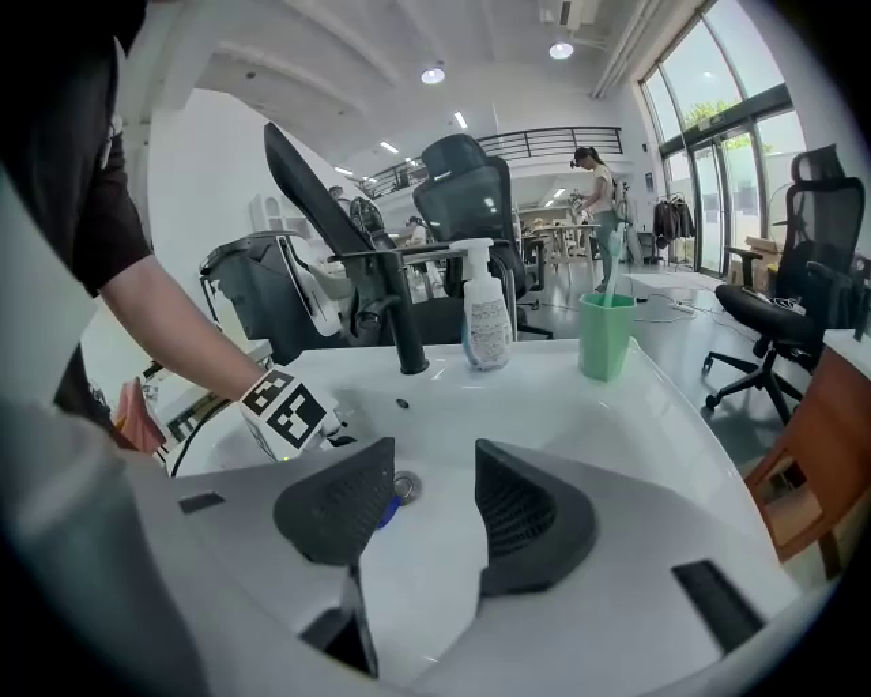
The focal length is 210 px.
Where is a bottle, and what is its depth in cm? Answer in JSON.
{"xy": [485, 323], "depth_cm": 23.9}
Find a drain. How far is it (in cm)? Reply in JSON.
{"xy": [406, 482], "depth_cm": 26.9}
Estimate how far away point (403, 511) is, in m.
0.232
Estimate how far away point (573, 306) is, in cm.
173.0
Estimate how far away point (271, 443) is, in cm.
14.4
